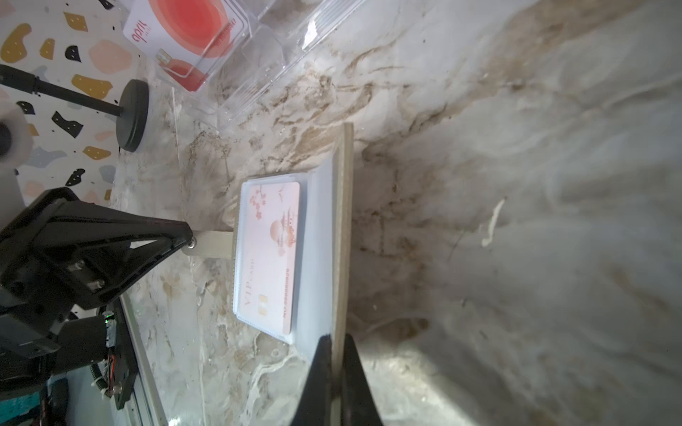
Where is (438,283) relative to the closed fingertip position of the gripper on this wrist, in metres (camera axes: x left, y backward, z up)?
(-0.044, -0.010, 0.021)

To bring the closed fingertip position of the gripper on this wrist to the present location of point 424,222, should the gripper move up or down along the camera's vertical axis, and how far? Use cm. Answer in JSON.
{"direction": "up", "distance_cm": 4.6}

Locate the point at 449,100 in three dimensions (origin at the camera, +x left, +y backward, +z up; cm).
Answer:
(-5.2, -10.9, 4.7)

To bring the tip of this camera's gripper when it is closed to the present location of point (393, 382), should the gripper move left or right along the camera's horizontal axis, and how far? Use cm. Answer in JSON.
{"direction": "right", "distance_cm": 2.7}

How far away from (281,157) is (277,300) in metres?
0.093

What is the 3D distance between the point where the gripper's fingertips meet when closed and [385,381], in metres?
0.040

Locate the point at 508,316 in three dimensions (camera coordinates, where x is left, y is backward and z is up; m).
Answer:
(-0.065, -0.090, -0.037)

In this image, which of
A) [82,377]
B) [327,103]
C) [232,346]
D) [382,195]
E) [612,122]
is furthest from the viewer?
[82,377]

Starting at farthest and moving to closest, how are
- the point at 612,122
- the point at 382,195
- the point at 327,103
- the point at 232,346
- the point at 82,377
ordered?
the point at 82,377, the point at 232,346, the point at 327,103, the point at 382,195, the point at 612,122

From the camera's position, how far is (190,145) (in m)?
0.275

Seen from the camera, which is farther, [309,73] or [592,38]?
[309,73]

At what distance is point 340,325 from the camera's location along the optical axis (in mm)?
84

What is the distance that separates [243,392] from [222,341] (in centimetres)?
4.2

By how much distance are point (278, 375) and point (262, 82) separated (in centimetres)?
20.6

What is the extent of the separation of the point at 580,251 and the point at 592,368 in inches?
1.36

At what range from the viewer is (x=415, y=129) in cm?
11.7

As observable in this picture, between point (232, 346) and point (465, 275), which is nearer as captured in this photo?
point (465, 275)

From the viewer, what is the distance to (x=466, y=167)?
10.2 centimetres

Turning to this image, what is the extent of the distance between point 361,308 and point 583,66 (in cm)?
12.8

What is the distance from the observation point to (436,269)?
0.349 feet

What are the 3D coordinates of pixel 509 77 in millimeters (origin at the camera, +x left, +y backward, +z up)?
(-70, -96, 50)

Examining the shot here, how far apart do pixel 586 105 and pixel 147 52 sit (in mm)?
277

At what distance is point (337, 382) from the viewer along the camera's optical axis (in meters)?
0.078

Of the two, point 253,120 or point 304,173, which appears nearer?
point 304,173

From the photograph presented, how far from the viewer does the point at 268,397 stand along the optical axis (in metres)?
0.163

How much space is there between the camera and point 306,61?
0.169 m

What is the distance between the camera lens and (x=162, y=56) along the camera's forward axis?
0.637 feet
